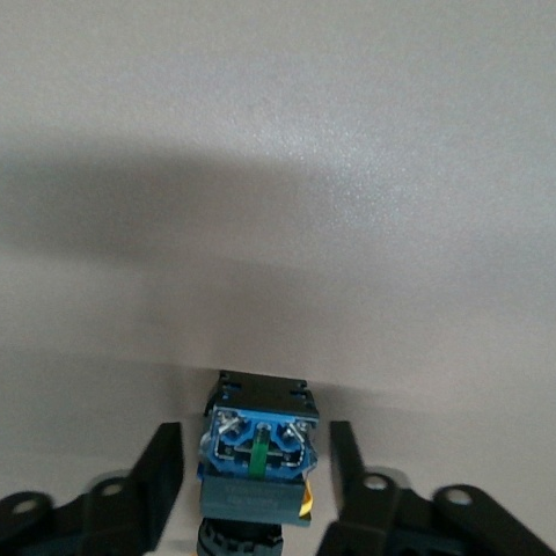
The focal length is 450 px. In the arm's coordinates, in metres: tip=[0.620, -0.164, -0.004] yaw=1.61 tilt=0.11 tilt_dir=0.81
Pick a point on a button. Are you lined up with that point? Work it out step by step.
Button: pixel (257, 446)
Where the gripper would land: (254, 442)
Gap right in the image ≈ 0.001 m
Gap up in the image ≈ 0.014 m
Image right, in the arm's axes = (cos(yaw), sin(yaw)) = (cos(1.61), sin(1.61)) = (-0.039, 0.999)
Image up, in the arm's axes = (-sin(yaw), cos(yaw)) = (-0.999, -0.039)
Move = gap right · image right + gap up · image up = 0.001 · (-0.039, 0.999) + 0.014 · (-0.999, -0.039) = (-0.014, 0.000) m
Goal = tip + move = (0.620, -0.164) + (-0.014, 0.000) = (0.606, -0.164) m
Distance to move = √((-0.014)² + 0.000²) = 0.014 m
Lined up (within 0.02 m)? 0.014 < 0.02, so yes
